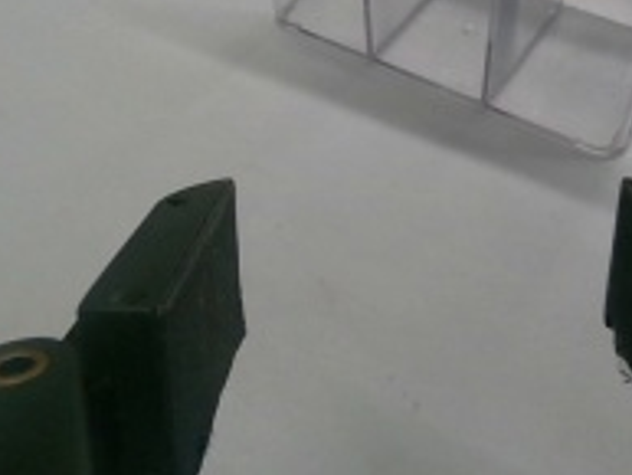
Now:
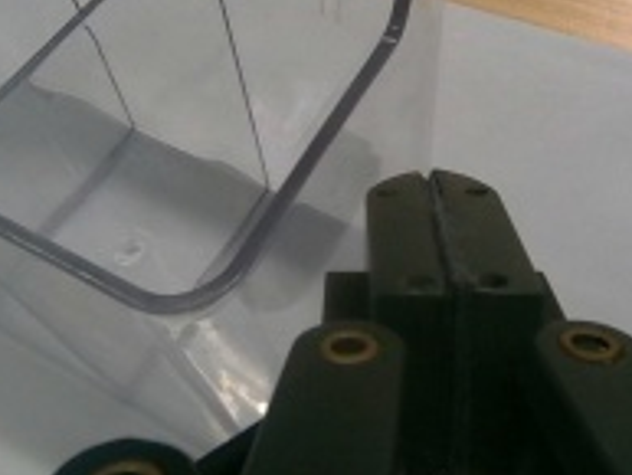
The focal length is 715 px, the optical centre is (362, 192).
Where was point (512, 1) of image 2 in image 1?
out of view
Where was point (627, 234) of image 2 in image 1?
out of view
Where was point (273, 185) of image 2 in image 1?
[560, 2]
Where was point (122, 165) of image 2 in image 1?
out of view
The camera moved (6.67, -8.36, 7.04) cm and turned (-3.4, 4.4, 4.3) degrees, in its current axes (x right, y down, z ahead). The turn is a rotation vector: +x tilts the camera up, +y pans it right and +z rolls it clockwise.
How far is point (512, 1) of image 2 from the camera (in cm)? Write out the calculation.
Match in image 1: out of view, so can't triangulate
Depth by eye ≈ 24.1 cm
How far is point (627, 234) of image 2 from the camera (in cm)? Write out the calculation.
Match in image 1: out of view, so can't triangulate
Depth by eye ≈ 16.7 cm
